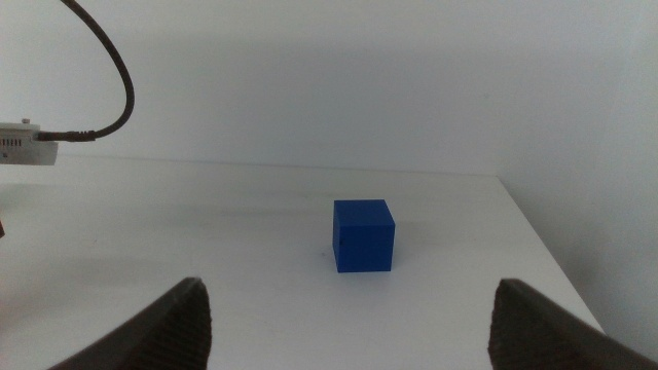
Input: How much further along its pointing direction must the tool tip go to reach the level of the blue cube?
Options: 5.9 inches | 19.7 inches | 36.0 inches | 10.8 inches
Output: 10.8 inches
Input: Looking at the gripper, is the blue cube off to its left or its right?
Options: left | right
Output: right
